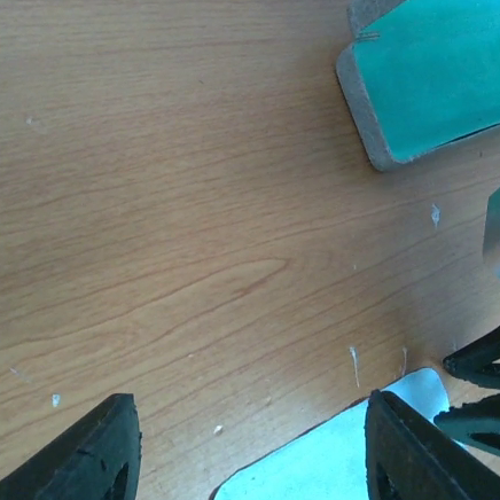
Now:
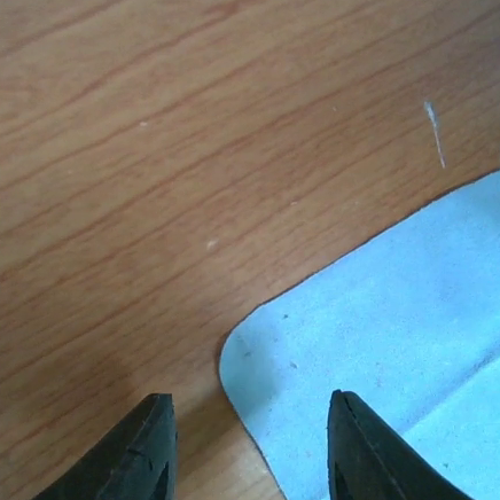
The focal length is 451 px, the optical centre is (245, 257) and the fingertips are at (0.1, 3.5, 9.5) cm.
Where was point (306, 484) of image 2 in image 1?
out of view
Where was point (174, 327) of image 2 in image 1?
[188, 480]
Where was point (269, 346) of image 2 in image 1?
[241, 497]
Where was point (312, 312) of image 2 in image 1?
[270, 476]
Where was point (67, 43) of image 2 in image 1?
[157, 308]
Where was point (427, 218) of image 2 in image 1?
[343, 419]
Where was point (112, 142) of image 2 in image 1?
[172, 366]
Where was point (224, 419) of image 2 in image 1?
out of view
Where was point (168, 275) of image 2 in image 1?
[189, 447]
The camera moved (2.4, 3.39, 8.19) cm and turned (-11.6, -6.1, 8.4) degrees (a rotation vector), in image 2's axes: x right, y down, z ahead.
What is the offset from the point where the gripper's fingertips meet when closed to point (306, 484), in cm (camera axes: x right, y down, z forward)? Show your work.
Same point in image 1: out of view, so can't triangulate
Depth ≈ 11.4 cm
Right of the camera = (x - centre x) · depth / focal length = (306 - 245) · 11.4 / 451 = 1.5 cm
Down from the camera = (y - centre y) · depth / focal length = (484 - 257) · 11.4 / 451 = 5.7 cm
From the fingertips = (right, down, depth) - fingertips = (1.5, 5.7, 11.4) - (0.1, 3.5, 9.5) = (1.4, 2.2, 1.9) cm
If I closed now, would that point be between the fingertips? no
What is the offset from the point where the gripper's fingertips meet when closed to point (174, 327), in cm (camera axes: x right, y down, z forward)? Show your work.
Same point in image 1: (188, 480)
Lens distortion: small
Corrected for the turn = (188, 480) rotated by (11.6, 6.1, -8.4) degrees = (263, 377)
Shift in x = 263 - 174 = 89 px
Pixels from centre = 263 - 245 = 18 px
Depth = (focal length · move right - pixels from centre · move ahead) / shift = (451 · 2.4 - 18 · 8.19) / 89 = (1082.4 - 147.42) / 89 = 934.98 / 89 = 10.5 cm
Right of the camera = (x - centre x) · depth / focal length = (174 - 245) · 10.5 / 451 = -1.7 cm
Down from the camera = (y - centre y) · depth / focal length = (327 - 257) · 10.5 / 451 = 1.6 cm
From the fingertips = (right, down, depth) - fingertips = (-1.7, 1.6, 10.5) - (0.1, 3.5, 9.5) = (-1.8, -1.9, 1.0) cm
If I closed now, would that point be between the fingertips? no
